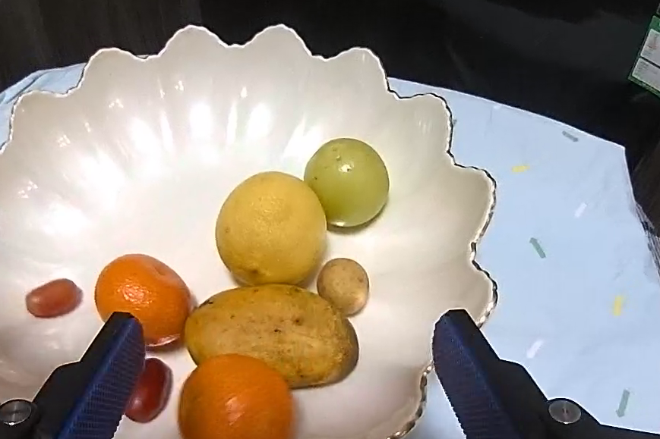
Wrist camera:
### If you read the image row by row starting at the bottom edge, which of the mango or the lemon comes up first?
The mango

### With col = 1 - int(2 * x / width), which index would the white scalloped bowl near 144,154 get, column 0 or column 1?
Column 1

### Which of the mango or the lemon leaves more empty space between itself and the top of the image?
The mango

